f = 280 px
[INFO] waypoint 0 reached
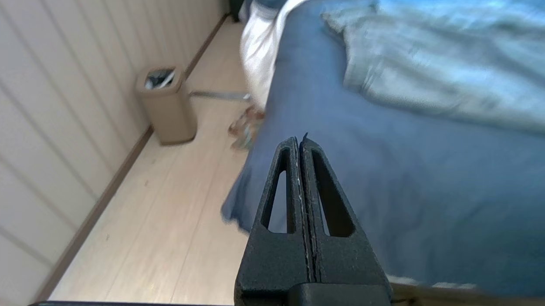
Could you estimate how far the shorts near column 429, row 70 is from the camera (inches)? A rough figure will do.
19

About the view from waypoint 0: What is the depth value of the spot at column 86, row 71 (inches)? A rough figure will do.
35

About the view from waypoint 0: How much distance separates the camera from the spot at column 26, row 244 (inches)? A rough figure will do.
30

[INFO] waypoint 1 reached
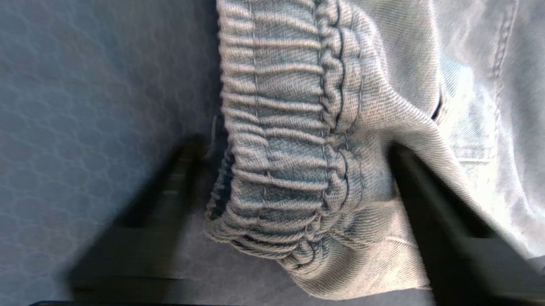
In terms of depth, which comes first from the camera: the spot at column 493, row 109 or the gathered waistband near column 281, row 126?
gathered waistband near column 281, row 126

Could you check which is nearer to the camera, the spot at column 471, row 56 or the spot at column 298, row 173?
spot at column 298, row 173

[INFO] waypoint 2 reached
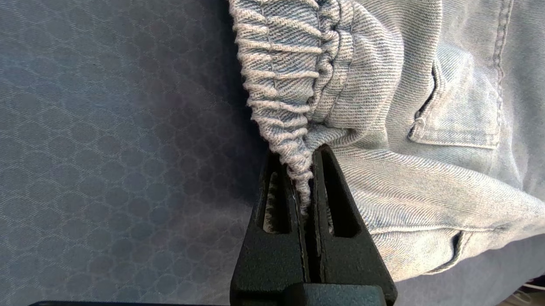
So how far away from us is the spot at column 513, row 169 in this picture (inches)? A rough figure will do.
8

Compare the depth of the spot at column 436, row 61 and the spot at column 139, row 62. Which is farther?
spot at column 436, row 61

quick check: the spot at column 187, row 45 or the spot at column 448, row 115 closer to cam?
spot at column 187, row 45

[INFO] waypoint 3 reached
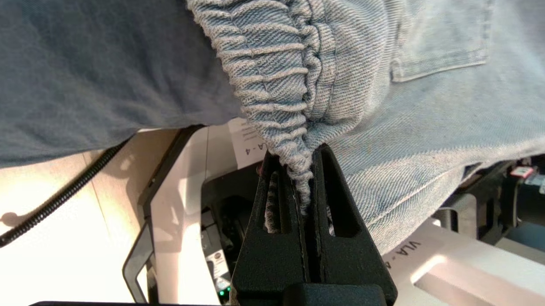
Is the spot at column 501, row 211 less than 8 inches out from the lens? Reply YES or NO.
NO

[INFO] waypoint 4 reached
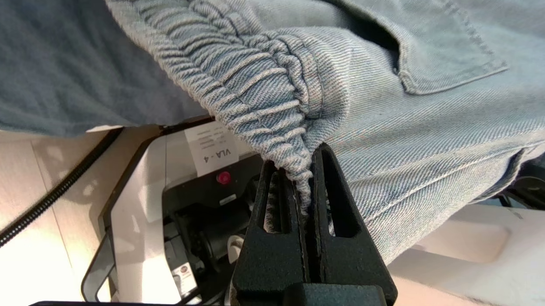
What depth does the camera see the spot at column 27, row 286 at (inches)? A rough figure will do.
21

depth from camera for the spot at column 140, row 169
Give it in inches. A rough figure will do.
17

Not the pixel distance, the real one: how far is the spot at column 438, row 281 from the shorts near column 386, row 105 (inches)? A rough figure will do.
5

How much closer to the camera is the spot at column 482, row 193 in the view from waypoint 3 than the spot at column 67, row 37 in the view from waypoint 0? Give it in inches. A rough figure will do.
17

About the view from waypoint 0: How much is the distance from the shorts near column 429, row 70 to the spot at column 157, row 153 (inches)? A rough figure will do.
42

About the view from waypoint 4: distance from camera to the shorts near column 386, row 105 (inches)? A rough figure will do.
7

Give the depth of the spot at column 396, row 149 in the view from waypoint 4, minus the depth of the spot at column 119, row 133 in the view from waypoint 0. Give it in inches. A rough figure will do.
-37

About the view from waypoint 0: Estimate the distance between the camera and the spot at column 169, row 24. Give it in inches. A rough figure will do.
54

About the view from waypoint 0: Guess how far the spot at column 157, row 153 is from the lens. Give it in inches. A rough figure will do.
48

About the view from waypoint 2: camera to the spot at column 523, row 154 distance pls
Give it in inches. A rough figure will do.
9

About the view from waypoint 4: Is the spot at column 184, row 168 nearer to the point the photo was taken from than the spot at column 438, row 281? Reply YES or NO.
NO

